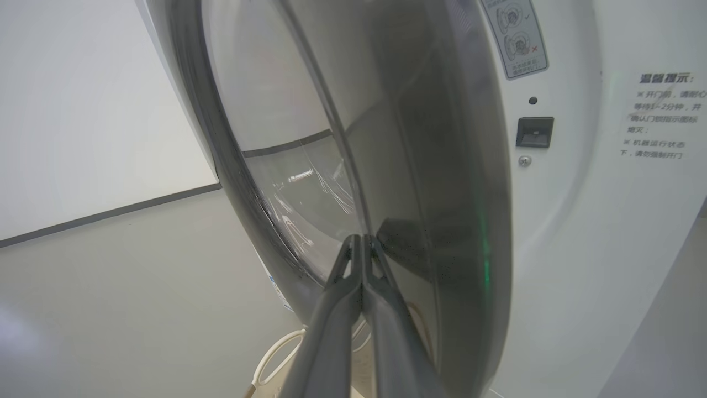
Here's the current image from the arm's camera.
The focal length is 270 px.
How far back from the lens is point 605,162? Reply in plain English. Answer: Looks like 16.6 centimeters.
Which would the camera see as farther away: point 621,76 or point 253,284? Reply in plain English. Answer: Farther: point 253,284
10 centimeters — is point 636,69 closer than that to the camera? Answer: No.
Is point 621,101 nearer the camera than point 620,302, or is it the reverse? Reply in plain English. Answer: Point 621,101, I think.
